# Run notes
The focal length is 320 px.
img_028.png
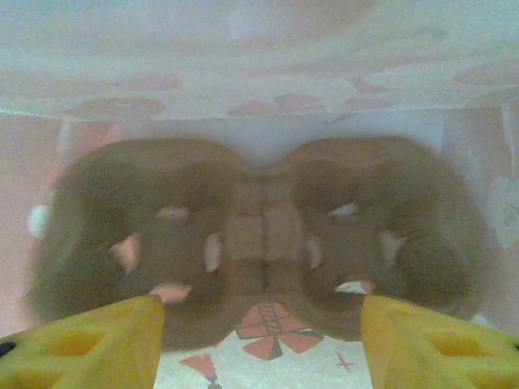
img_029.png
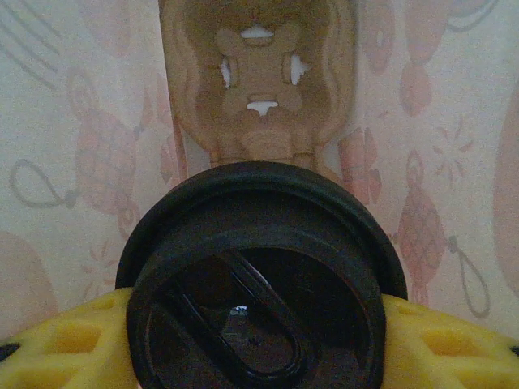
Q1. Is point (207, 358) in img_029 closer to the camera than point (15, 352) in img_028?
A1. No.

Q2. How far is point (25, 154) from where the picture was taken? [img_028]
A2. About 0.215 m.

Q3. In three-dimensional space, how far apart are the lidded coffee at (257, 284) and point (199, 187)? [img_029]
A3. About 0.029 m.

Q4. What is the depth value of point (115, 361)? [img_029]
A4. About 0.070 m.

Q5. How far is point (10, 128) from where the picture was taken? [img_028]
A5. About 0.214 m.

